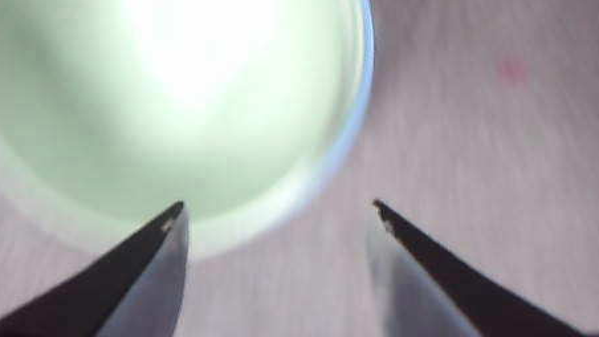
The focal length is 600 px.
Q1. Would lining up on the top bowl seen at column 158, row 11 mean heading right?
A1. nope

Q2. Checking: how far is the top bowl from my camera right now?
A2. 10.0 inches

